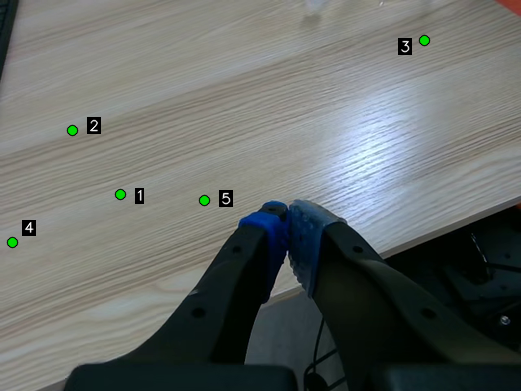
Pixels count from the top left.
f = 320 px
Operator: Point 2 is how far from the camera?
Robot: 29.0 cm
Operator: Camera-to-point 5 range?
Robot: 23.4 cm
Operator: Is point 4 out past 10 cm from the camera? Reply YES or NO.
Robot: YES
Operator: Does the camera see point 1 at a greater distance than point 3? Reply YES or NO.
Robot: NO
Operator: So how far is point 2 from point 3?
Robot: 33.1 cm
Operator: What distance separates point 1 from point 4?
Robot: 8.7 cm
